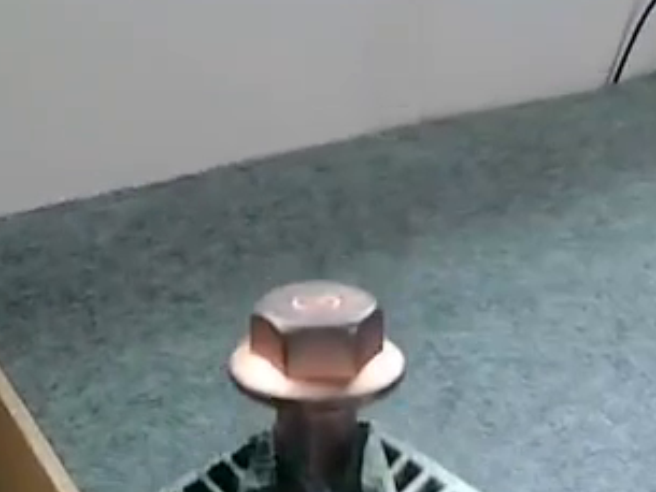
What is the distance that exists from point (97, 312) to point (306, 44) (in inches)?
7.23

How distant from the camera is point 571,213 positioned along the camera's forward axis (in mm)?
531

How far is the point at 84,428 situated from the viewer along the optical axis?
35.8 centimetres

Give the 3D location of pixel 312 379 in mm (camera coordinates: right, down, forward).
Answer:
(-2, 16, 114)

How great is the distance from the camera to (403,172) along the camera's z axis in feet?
1.80

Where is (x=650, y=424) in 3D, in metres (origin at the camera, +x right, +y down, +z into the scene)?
(0.134, 0.074, 0.397)

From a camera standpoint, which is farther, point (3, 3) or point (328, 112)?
point (328, 112)

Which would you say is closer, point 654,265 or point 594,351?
point 594,351

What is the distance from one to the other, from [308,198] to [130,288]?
4.80 inches

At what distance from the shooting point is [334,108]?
21.35 inches

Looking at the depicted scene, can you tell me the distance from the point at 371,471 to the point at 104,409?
0.27 meters

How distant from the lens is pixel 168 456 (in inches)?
13.89

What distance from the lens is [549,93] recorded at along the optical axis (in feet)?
2.08

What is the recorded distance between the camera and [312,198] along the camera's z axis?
0.51 meters

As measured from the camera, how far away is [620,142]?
2.000 feet

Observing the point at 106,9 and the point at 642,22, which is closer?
the point at 106,9

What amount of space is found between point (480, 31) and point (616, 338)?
8.42 inches
